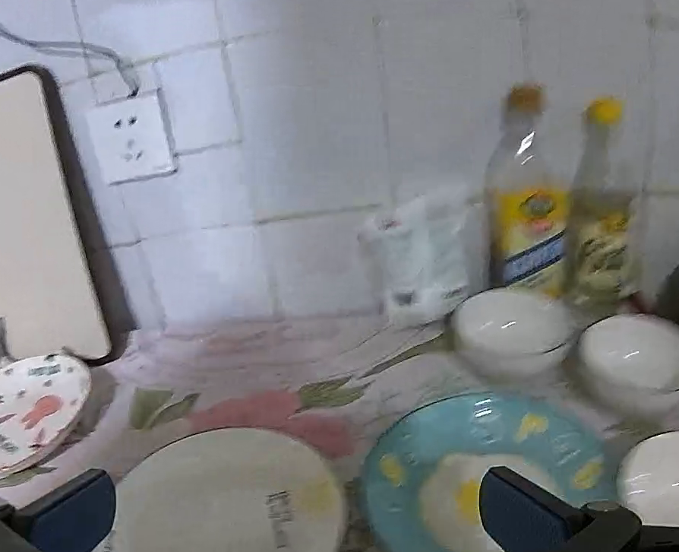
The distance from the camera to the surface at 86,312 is 63.1 centimeters.
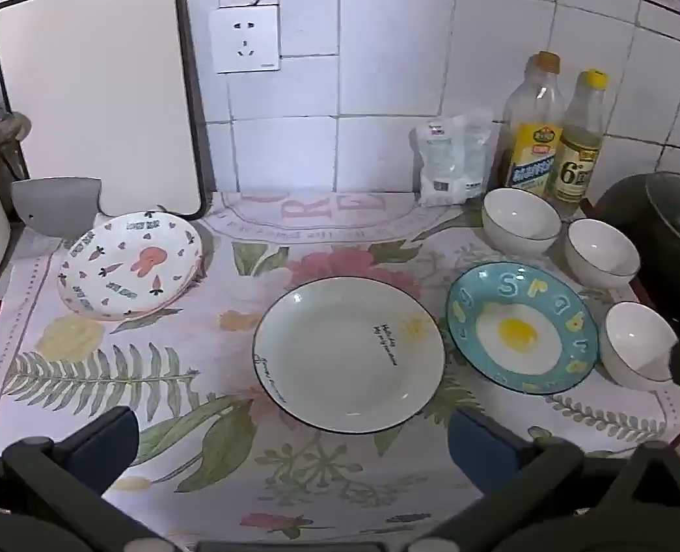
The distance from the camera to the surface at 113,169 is 63.5 centimeters.
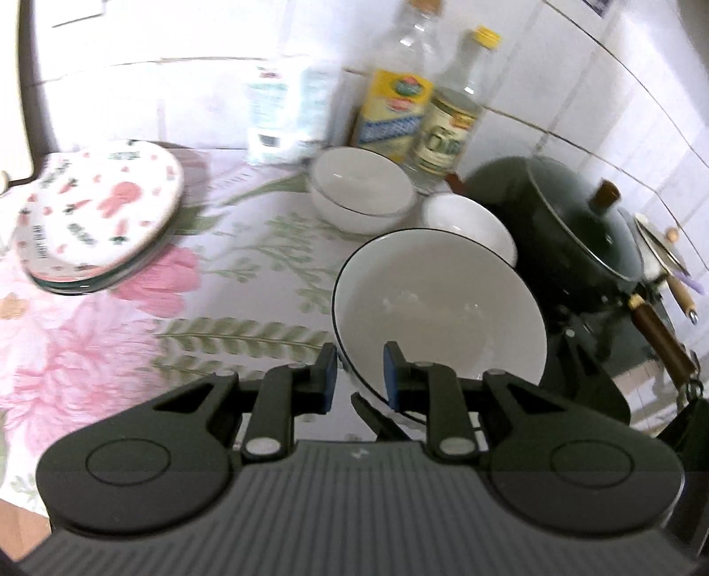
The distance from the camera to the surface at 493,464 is 5.2 centimeters.
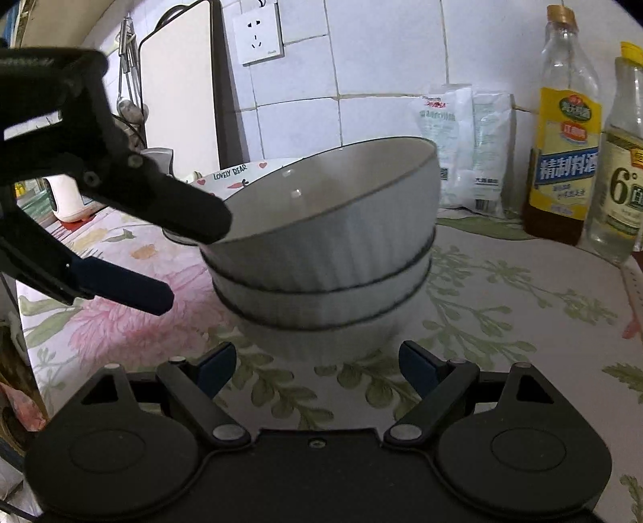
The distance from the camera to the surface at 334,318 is 11.5 centimeters.
